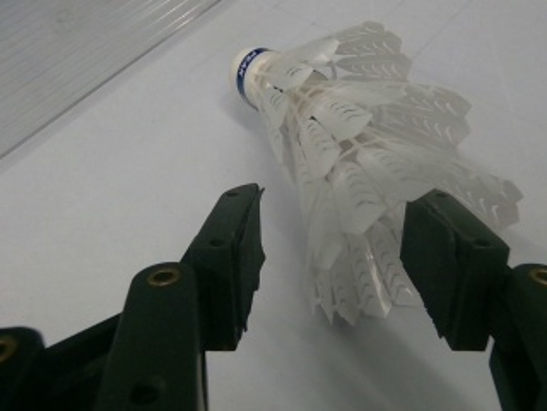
Can you tell how far the surface at column 260, row 19 is from the camera? Answer in m. Number only.
Answer:
0.217
The surface at column 35, row 262 — depth? Answer in m. Number only.
Answer:
0.162
What is the depth separation between the surface at column 211, row 288 and the surface at column 264, row 375, the farther of the two? Answer in m. Number only.
Answer:
0.049
camera to the surface at column 250, row 115 distance pls
Answer in m. Number only.
Answer:
0.180
The surface at column 212, row 88 is how far from the camera? Answer in m. Number only.
Answer:
0.195
